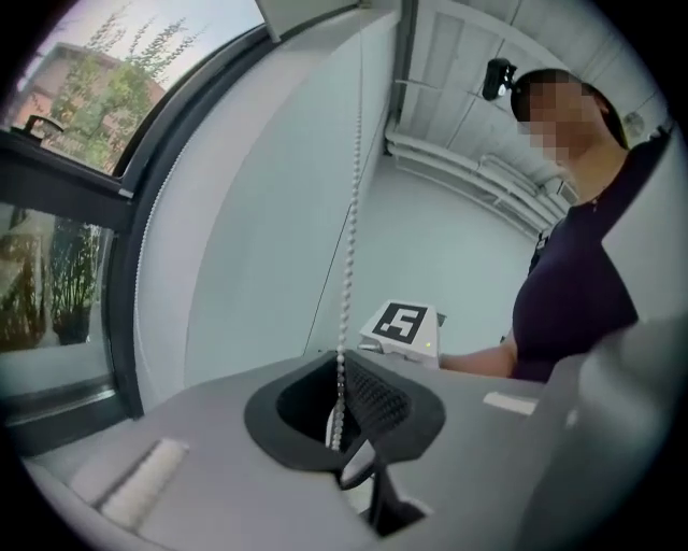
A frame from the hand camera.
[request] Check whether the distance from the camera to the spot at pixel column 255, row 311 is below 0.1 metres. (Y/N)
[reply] N
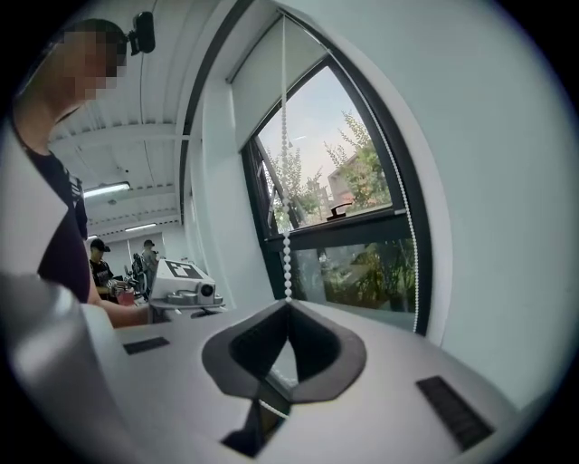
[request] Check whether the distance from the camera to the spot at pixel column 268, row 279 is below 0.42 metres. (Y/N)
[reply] N
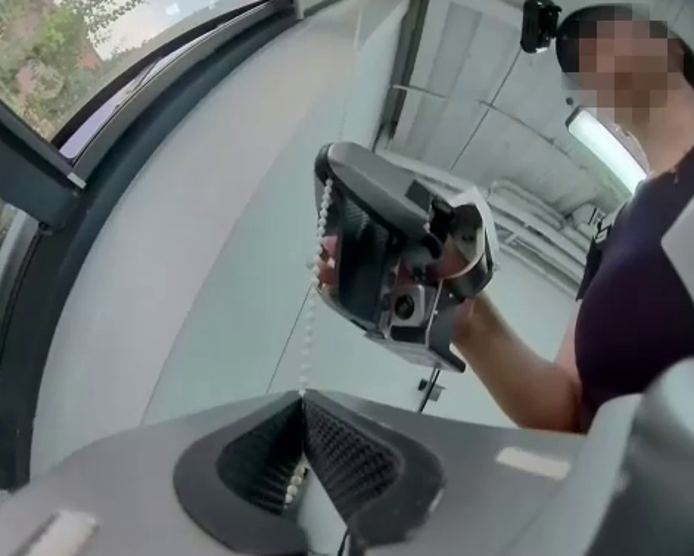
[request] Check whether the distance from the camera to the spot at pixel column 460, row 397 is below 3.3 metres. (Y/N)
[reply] Y
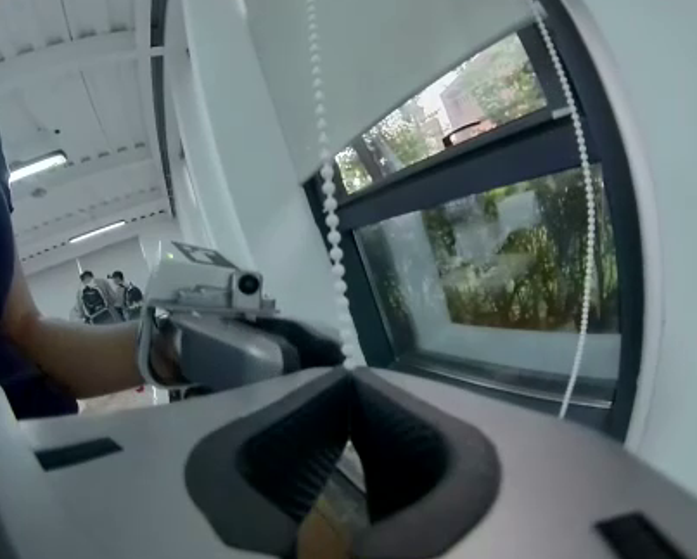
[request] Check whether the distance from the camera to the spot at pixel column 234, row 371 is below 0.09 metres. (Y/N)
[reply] N
